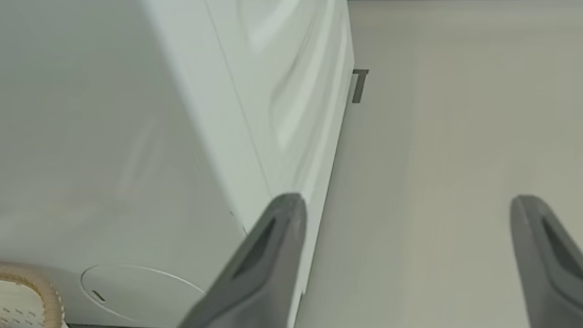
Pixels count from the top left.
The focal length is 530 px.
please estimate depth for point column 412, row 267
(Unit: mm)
Its depth is about 520 mm.

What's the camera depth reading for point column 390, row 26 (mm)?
The camera is 855 mm from point column 390, row 26.

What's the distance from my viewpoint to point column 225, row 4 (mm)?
Approximately 322 mm.

